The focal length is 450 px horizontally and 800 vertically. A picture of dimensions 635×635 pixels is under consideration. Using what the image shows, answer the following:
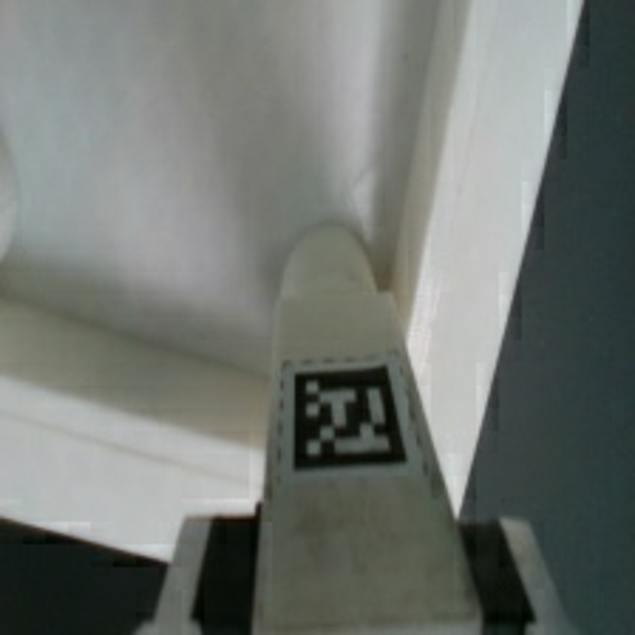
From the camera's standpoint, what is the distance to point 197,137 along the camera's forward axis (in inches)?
5.39

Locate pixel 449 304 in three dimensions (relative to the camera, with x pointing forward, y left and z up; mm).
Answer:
(126, -36, 1)

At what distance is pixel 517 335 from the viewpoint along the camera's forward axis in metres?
0.161

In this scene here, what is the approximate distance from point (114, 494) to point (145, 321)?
0.108 ft

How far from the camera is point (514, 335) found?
0.528 ft

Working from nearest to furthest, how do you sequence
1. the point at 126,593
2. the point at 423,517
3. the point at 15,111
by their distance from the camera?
the point at 423,517 < the point at 15,111 < the point at 126,593

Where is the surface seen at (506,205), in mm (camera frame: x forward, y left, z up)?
(120, -49, 16)

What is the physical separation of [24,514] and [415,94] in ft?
0.445

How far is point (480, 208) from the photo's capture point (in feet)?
0.392

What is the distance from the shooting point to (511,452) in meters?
0.172

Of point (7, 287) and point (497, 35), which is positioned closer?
point (497, 35)

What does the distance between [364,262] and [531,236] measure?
60 mm

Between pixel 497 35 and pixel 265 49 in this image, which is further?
pixel 265 49

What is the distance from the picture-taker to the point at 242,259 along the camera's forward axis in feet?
0.480

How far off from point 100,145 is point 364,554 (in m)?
0.112

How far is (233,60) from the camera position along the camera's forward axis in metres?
0.133

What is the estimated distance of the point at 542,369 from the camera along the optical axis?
16.5 centimetres

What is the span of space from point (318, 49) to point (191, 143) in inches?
1.65

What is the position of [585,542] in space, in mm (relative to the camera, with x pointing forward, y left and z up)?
(184, -108, -53)

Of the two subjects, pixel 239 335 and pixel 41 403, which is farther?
pixel 239 335

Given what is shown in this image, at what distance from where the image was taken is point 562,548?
184 mm

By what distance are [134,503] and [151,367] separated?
25mm

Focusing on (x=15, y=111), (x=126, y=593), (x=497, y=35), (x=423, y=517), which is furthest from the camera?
(x=126, y=593)
